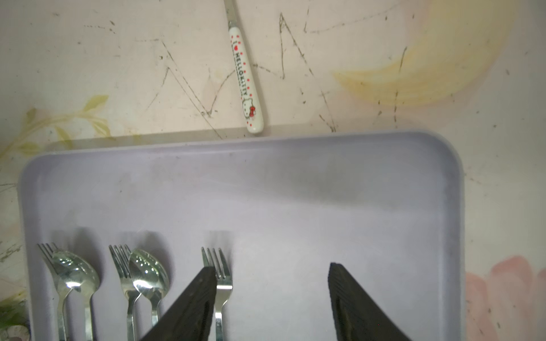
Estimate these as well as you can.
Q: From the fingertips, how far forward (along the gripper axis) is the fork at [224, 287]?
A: 4.8cm
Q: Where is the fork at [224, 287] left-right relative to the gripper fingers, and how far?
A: left 4.3cm
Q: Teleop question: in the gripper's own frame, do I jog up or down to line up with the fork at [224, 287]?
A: down
